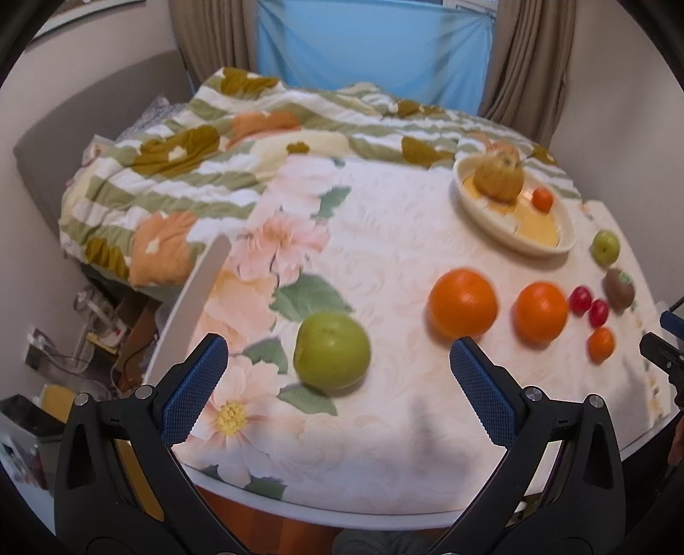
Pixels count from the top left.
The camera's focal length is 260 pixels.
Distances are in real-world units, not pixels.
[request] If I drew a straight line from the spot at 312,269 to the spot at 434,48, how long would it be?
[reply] About 151.2 cm
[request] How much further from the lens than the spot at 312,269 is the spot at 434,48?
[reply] About 77.6 cm
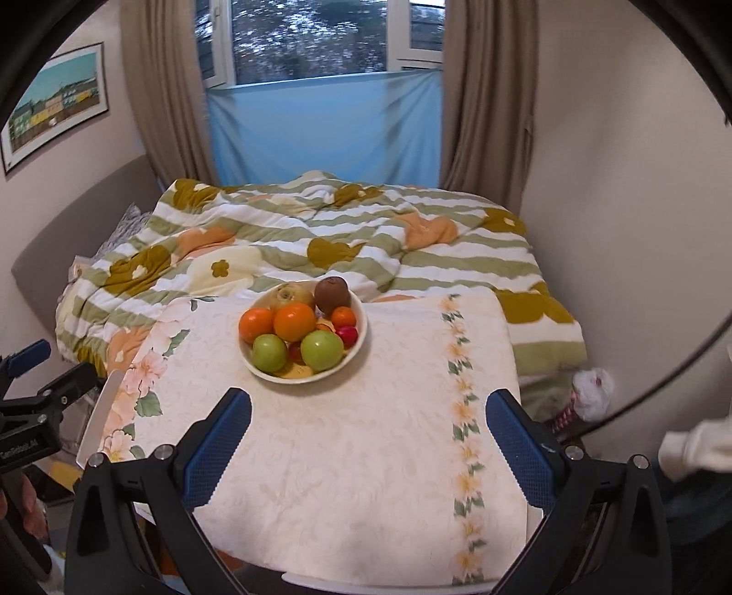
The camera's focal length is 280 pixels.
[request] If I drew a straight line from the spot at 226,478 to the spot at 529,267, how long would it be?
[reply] About 96.0 cm
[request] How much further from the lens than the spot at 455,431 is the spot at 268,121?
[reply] About 91.5 cm
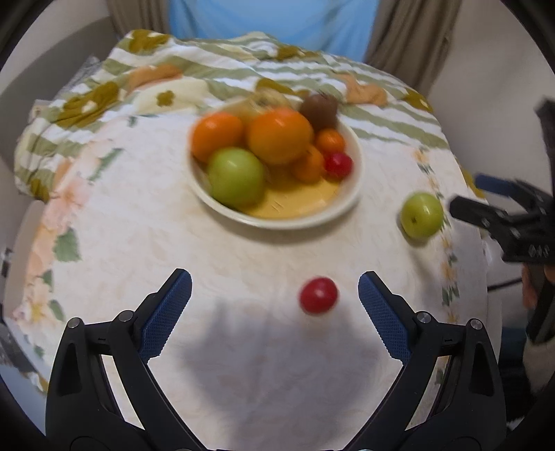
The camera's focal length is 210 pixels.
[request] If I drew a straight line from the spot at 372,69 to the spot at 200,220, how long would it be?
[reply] About 120.6 cm
